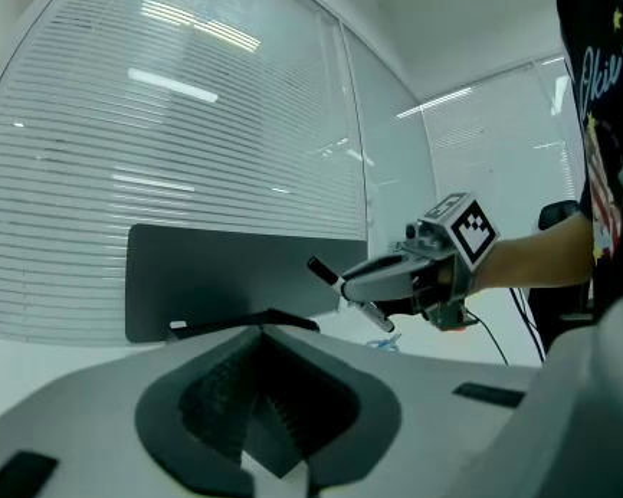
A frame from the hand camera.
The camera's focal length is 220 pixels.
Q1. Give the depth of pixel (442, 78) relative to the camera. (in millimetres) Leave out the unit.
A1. 1578

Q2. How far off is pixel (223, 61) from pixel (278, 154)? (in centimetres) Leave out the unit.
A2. 34

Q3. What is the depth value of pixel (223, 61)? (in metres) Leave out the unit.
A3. 0.46

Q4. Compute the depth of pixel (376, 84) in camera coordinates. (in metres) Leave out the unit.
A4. 1.15

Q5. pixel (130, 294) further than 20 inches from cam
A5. No.

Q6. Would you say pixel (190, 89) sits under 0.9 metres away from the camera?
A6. Yes.

